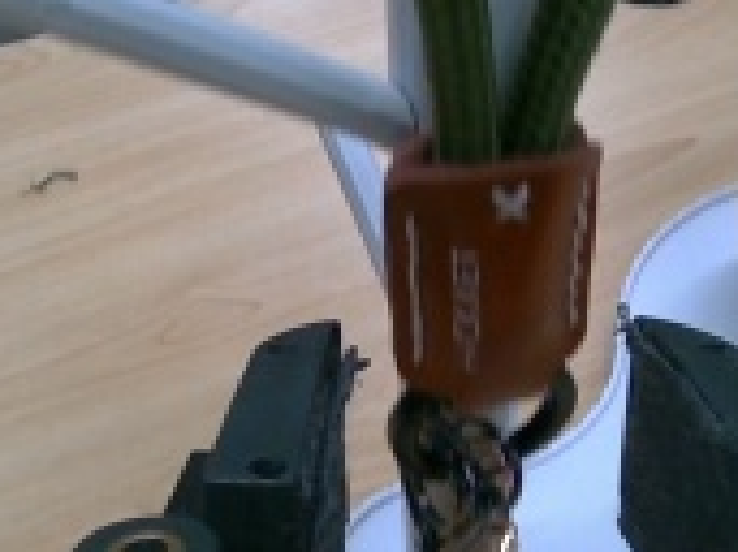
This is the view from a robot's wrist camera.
the white peg near (x=170, y=32) depth (from camera) = 9.7 cm
depth to the spot at (x=88, y=10) = 9.1 cm
spatial distance the brown leather sleeve near (x=489, y=273) to the white peg near (x=170, y=32) = 4.4 cm
